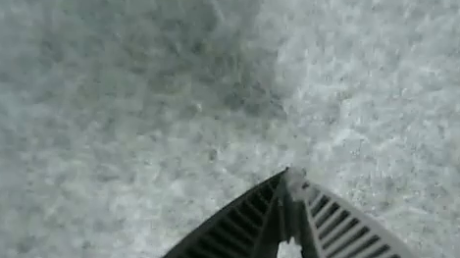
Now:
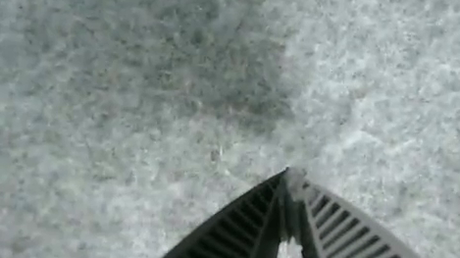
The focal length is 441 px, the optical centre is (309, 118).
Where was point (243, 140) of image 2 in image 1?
[240, 140]
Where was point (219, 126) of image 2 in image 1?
[217, 126]
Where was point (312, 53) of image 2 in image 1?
[302, 58]
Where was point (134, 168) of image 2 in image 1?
[137, 168]
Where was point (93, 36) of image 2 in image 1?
[102, 47]
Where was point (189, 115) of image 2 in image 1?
[189, 117]
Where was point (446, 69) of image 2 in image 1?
[426, 70]
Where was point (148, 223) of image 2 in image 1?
[149, 221]
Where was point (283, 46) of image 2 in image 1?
[276, 52]
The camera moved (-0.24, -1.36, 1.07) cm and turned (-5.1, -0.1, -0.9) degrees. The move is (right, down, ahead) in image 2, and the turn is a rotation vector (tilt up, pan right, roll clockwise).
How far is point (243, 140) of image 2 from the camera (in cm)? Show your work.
In image 1: (240, 140)
Lens distortion: small
With the camera's turn undone = (240, 140) rotated by (5.1, 0.1, 0.9) degrees = (241, 100)
Parallax in y = 100 - 140 = -40 px
Pixels from centre = 100 - 118 = -18 px
Depth = (focal length * move down - pixels from centre * move ahead) / parallax = (441 * (-1.36) - (-18) * 1.07) / (-40) = (-599.76 - (-19.26)) / (-40) = -580.5 / (-40) = 14.5 cm
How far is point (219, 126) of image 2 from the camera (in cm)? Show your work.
In image 1: (217, 126)
Lens distortion: small
With the camera's turn undone = (217, 126) rotated by (5.1, 0.1, 0.9) degrees = (218, 85)
Parallax in y = 85 - 126 = -41 px
Pixels from centre = 85 - 118 = -33 px
Depth = (focal length * move down - pixels from centre * move ahead) / parallax = (441 * (-1.36) - (-33) * 1.07) / (-41) = (-599.76 - (-35.31)) / (-41) = -564.45 / (-41) = 13.8 cm
